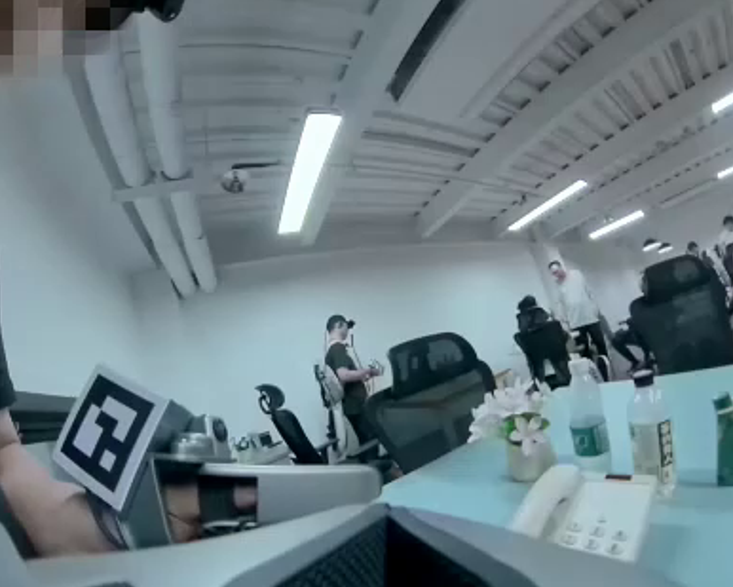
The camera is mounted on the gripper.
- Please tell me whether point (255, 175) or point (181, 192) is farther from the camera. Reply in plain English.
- It would be point (255, 175).
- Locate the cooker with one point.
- I don't see a cooker.
